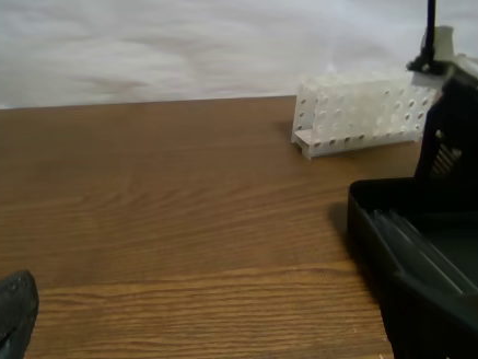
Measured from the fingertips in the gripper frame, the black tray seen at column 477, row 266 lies 23.2 cm to the right, 14.4 cm down and 17.2 cm forward.
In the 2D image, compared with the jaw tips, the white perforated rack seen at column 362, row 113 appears higher.
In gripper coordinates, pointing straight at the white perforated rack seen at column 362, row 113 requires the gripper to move down.
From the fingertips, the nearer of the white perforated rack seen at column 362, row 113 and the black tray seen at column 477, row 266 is the black tray.
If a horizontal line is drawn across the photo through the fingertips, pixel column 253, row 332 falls below it.
